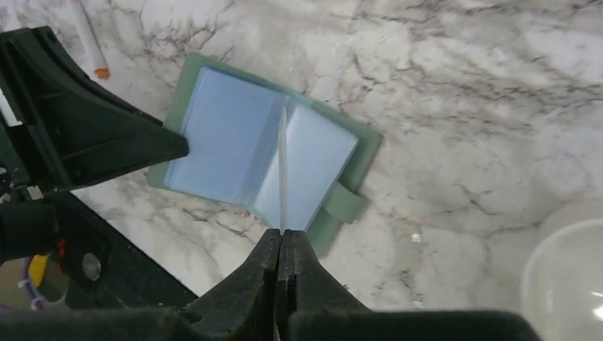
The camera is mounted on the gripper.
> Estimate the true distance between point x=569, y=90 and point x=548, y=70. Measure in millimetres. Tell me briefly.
The real-world distance between point x=569, y=90 and point x=548, y=70 is approximately 16 mm.
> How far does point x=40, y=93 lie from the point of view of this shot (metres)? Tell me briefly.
Measured from the camera, point x=40, y=93 is 0.253 m away.
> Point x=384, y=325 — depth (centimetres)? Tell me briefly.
The distance from the camera to point x=384, y=325 is 3.3 cm.
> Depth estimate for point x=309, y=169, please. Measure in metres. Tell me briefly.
The distance from the camera to point x=309, y=169 is 0.298 m.
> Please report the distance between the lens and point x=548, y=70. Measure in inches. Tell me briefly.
The distance between the lens and point x=548, y=70 is 9.1 in.
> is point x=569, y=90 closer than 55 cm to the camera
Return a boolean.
true
